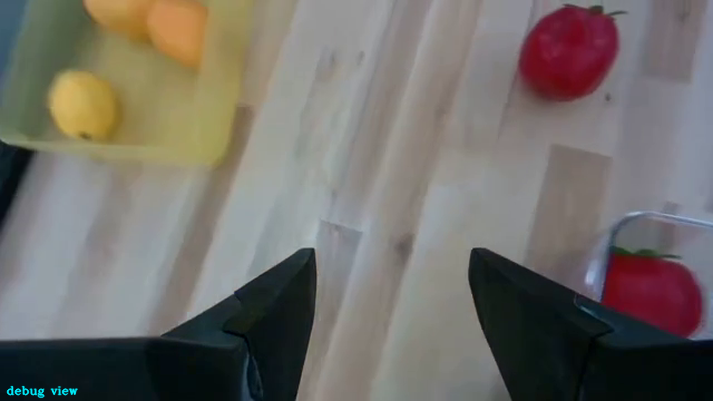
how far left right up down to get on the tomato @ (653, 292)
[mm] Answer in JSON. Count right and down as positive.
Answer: {"right_mm": 163, "down_mm": 66}
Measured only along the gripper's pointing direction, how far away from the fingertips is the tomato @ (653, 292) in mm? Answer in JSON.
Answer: {"estimate_mm": 85}
